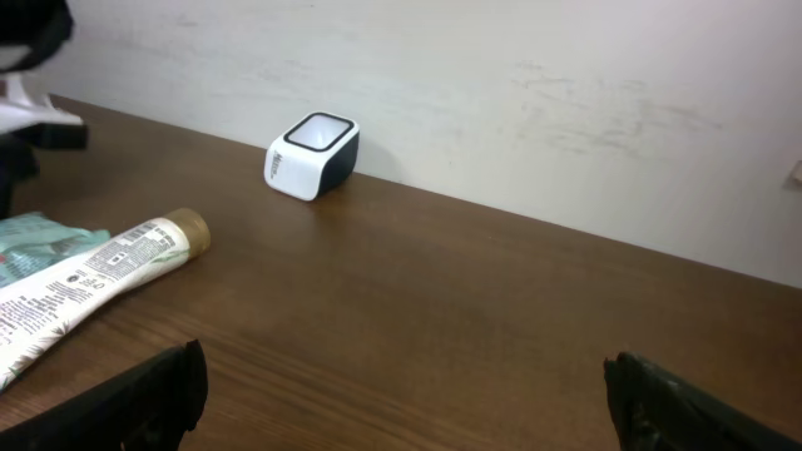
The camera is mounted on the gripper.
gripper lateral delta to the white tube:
Left: 9.3 inches
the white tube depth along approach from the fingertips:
5.9 inches
